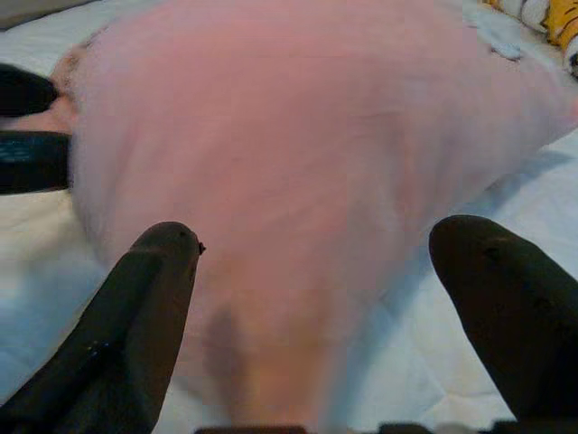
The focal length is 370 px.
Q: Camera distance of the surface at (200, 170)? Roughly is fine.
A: 15 cm
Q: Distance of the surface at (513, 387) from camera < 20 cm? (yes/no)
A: yes
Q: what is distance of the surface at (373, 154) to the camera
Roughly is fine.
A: 17 cm
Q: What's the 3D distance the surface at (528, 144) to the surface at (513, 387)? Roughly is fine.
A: 25 cm
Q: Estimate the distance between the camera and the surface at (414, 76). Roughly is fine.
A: 19 cm
